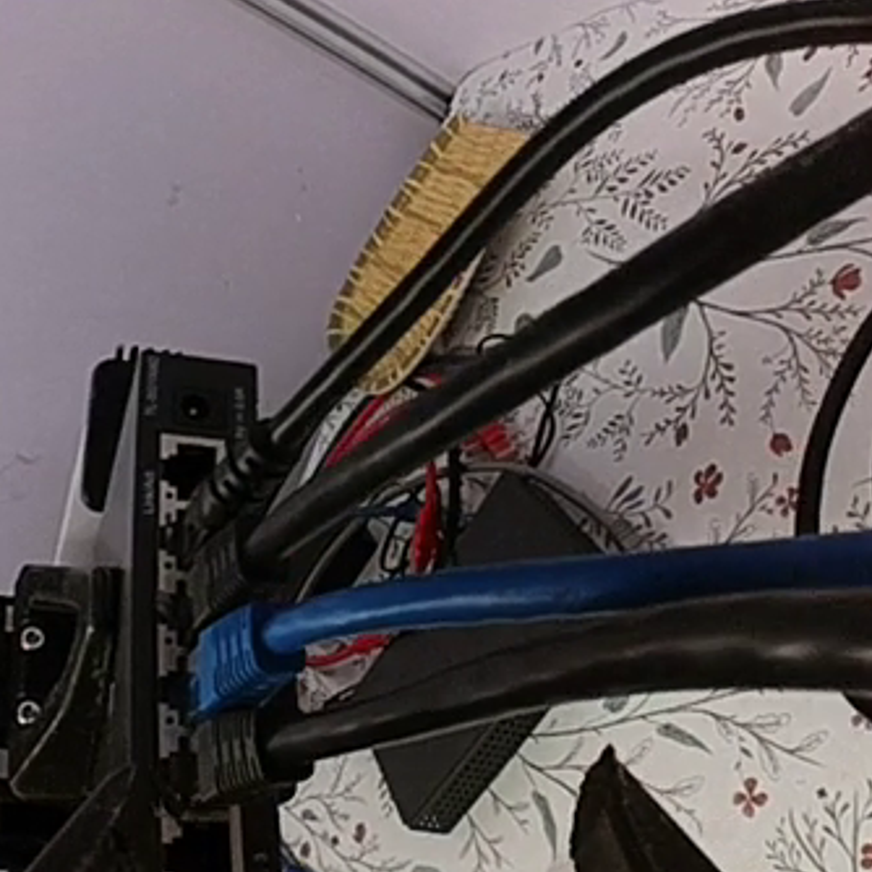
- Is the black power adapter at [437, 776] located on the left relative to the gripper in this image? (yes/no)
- no
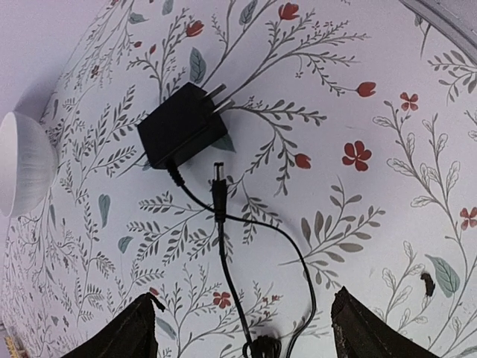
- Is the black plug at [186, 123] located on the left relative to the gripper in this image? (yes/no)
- yes
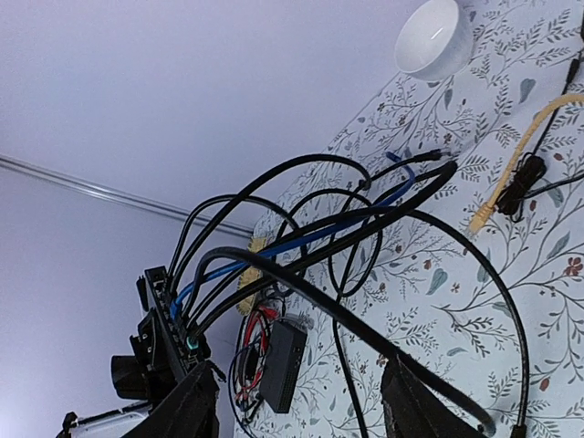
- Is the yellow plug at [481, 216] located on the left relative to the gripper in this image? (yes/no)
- no
